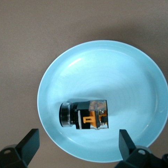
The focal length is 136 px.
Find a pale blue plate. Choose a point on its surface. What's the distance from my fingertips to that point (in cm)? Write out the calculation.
Where the fingertips would meet: at (79, 136), depth ≈ 16.4 cm
Pale blue plate: at (142, 73), depth ≈ 18.6 cm
Ahead = object depth - fingertip depth = 18.6 - 16.4 = 2.2 cm
Right of the fingertips ≈ 8.6 cm
Down from the fingertips ≈ -7.8 cm
Straight-line distance = √(ahead² + right² + down²) = √(2.2² + 8.6² + (-7.8)²) = 11.8 cm
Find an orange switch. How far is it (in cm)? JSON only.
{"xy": [85, 118], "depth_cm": 17.7}
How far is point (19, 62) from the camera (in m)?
0.203
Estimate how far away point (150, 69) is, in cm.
18.1
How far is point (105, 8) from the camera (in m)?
0.177
